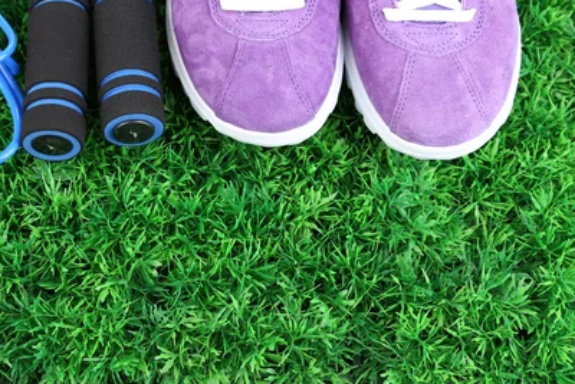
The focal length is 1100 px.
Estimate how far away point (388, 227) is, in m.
0.64
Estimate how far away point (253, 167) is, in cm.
65.1
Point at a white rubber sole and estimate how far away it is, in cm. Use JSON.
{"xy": [242, 131], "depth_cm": 62.7}
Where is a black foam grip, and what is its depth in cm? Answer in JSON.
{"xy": [58, 53], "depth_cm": 60.9}
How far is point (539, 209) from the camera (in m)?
0.64
